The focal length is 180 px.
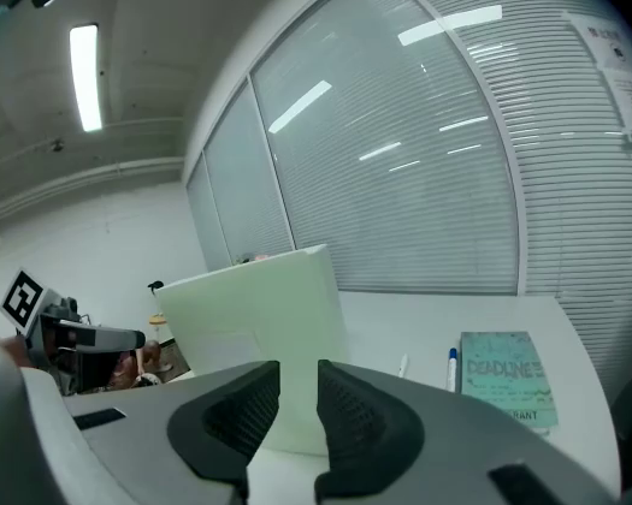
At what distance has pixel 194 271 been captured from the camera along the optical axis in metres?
2.644

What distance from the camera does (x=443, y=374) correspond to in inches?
12.23

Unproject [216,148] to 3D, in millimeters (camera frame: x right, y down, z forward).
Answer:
(-1001, -1109, 1615)

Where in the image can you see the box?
[252, 324]

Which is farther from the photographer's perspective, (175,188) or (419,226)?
(175,188)

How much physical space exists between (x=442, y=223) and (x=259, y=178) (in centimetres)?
116.9

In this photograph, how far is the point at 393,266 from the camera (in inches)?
32.29

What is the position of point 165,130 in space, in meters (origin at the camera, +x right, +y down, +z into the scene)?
(-2.439, -2.156, 2.206)

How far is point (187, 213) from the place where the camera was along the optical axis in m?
2.648

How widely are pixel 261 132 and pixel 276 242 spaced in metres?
0.785

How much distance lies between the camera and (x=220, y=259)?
2.174 m

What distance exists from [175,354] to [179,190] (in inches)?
106.06

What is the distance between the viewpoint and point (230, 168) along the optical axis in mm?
1501

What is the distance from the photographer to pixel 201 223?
2386 mm

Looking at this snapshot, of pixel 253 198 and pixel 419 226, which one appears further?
pixel 253 198

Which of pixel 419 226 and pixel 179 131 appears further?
pixel 179 131

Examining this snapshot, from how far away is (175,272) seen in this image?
8.023 ft

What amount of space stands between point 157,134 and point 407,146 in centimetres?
376.7
